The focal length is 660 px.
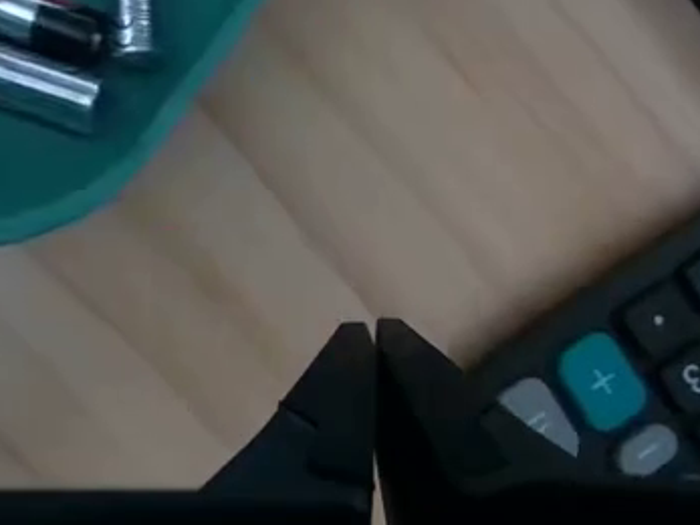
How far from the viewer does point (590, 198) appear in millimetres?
191

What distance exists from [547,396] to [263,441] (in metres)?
0.118

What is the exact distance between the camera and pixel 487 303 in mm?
185

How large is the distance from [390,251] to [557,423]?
59 mm

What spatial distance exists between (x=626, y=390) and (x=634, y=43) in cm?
9.9

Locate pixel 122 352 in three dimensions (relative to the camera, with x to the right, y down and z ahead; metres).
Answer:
(-0.057, 0.022, 0.162)

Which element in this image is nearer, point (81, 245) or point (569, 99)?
point (81, 245)

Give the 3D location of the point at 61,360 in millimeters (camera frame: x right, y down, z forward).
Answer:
(-72, 24, 158)

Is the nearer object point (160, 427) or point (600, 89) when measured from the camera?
point (160, 427)

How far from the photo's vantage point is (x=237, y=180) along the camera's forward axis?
0.168 meters

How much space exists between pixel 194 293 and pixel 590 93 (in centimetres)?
12.4

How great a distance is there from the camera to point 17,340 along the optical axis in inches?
6.14

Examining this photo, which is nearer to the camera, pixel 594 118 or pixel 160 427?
pixel 160 427

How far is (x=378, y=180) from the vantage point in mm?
177

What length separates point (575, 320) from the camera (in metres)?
0.176

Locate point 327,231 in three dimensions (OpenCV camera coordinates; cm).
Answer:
(-0.6, -0.8, 17.4)

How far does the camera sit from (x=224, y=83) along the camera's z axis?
16.7 cm

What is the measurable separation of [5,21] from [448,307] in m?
0.133

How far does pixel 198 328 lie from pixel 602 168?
0.121 metres

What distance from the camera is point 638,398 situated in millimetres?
174

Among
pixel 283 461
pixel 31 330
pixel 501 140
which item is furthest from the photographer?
pixel 501 140

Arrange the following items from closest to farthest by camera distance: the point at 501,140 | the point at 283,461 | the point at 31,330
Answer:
1. the point at 283,461
2. the point at 31,330
3. the point at 501,140

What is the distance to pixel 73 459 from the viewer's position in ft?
0.523
